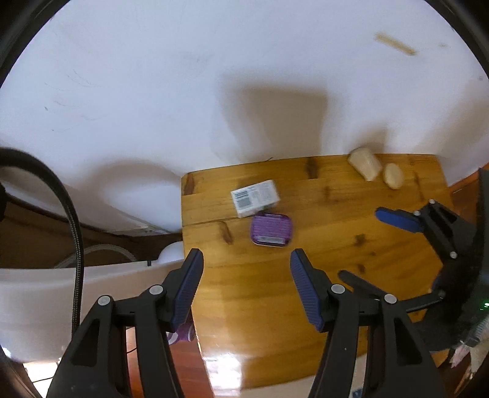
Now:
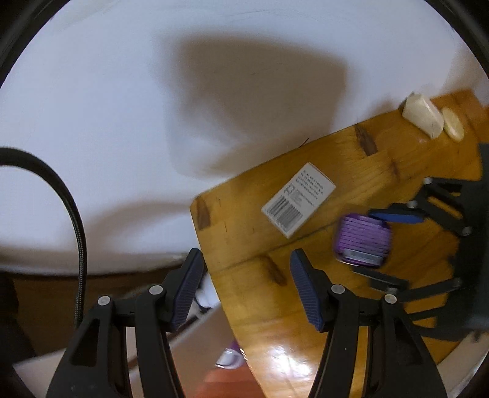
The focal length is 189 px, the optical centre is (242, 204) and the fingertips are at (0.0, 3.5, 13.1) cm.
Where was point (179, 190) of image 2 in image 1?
[180, 163]
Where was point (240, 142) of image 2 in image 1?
[231, 146]
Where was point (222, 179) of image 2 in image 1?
[210, 167]
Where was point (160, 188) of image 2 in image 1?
[171, 158]
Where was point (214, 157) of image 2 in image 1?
[214, 149]
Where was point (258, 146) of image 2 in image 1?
[241, 152]
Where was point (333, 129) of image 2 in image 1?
[292, 156]
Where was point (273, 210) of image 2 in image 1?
[237, 195]
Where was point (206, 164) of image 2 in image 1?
[206, 153]
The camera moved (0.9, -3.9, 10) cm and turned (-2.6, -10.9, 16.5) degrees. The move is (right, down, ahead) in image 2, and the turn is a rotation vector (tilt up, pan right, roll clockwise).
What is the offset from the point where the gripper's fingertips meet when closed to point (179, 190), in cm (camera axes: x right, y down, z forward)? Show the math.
In image 1: (180, 163)
Lens distortion: too large to triangulate
Depth by eye ≈ 18.3 cm
Right of the camera ≈ -6.4 cm
Down from the camera ≈ -1.4 cm
Offset = (right, down, depth) - fingertips = (-6.4, -1.4, 18.3) - (0.0, 3.5, 13.1) = (-6.4, -4.9, 5.2) cm
Between the fingers? no
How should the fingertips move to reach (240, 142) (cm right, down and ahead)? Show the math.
In image 1: (231, 146)
Lens distortion: small
With the camera's turn undone = (231, 146) rotated by (2.6, 10.9, -16.5) degrees = (249, 137)
Disparity in x = 249 - 240 = 9 px, too small to triangulate
Depth by eye ≈ 15.1 cm
Right of the camera ≈ -0.2 cm
Down from the camera ≈ -5.1 cm
Offset = (right, down, depth) - fingertips = (-0.2, -5.1, 15.1) - (0.0, 3.5, 13.1) = (-0.2, -8.6, 2.0) cm
Between the fingers? no
